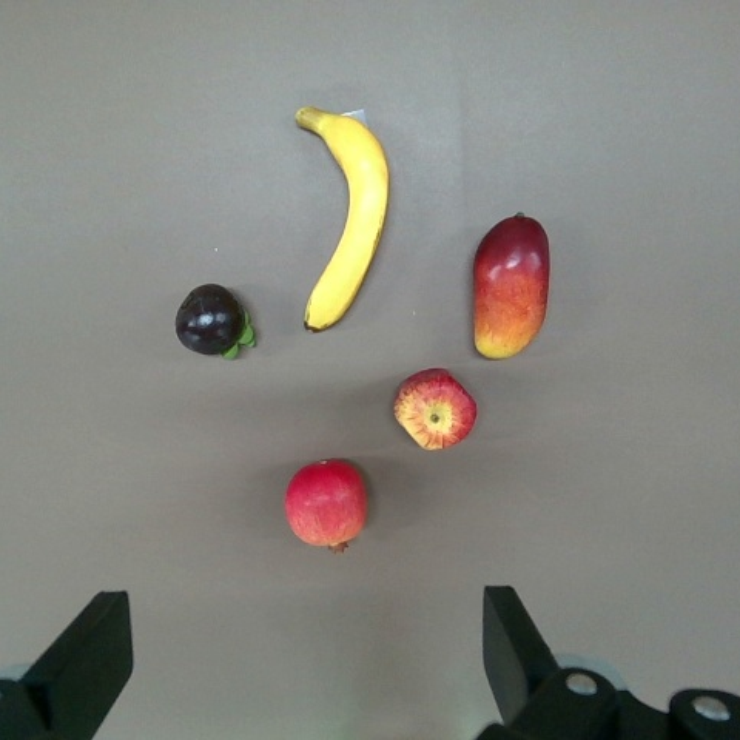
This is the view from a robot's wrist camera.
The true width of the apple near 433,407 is 7 centimeters.
